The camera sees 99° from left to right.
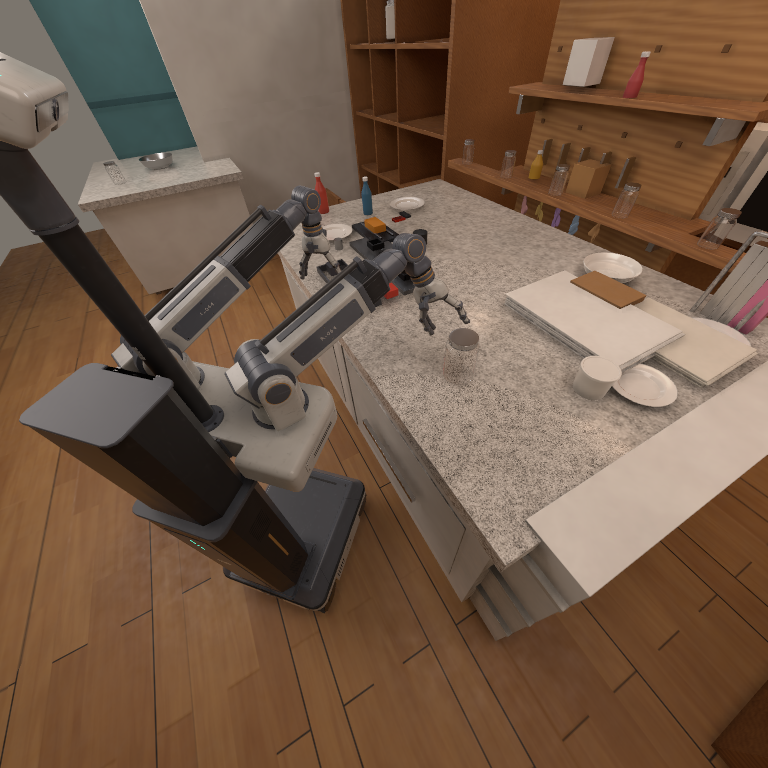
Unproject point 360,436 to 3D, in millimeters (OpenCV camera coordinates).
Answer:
(-148, 330, 2043)

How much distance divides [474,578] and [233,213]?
3596mm

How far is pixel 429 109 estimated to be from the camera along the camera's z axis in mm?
3014

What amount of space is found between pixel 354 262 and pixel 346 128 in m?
3.925

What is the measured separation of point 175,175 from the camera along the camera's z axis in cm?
299.4

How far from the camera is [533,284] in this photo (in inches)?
51.33

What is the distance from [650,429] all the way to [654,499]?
22.1 cm

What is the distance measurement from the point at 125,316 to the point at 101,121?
447.3 centimetres

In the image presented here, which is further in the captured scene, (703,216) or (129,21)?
(129,21)

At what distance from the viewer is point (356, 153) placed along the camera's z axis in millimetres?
3828

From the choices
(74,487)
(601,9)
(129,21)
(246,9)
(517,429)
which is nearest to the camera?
(517,429)

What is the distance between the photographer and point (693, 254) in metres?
1.300

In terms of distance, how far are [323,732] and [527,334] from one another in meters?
1.631

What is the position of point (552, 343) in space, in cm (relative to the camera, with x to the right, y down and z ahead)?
(59.0, -14.2, 113.9)

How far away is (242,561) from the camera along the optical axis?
941mm

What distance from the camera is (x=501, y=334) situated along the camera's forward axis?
1.188 meters

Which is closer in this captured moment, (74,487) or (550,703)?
(550,703)

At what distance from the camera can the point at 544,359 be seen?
3.571ft

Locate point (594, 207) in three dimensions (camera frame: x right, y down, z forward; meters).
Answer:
(1.040, -0.872, 1.607)

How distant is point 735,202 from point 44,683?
14.322ft

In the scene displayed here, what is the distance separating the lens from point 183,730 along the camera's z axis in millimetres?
1213

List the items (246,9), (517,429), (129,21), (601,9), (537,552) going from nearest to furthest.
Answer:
(537,552) → (517,429) → (601,9) → (246,9) → (129,21)

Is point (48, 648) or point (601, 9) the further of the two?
point (601, 9)
